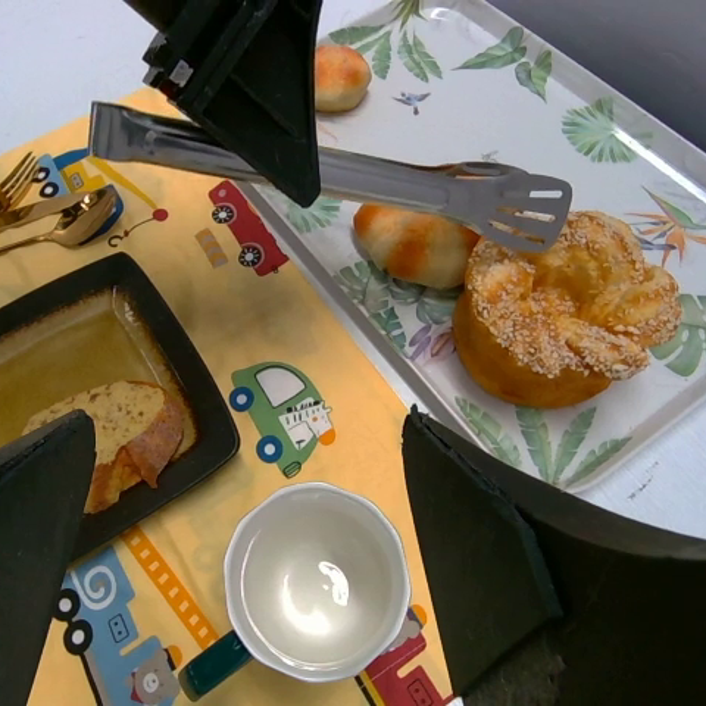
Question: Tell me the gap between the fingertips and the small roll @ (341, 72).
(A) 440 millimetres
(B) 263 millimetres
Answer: A

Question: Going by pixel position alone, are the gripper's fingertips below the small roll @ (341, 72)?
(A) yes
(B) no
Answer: A

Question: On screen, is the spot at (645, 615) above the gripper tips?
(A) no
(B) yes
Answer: A

